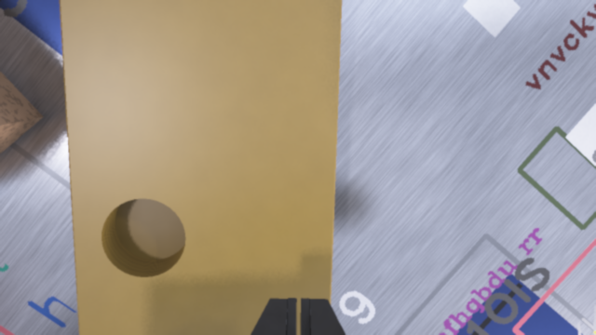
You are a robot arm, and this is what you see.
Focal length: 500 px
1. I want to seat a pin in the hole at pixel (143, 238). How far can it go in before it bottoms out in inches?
0.6 inches.
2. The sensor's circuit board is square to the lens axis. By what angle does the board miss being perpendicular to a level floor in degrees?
78°.
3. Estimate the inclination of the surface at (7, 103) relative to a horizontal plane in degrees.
90°.
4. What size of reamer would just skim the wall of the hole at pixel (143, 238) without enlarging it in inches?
1.0 inches.
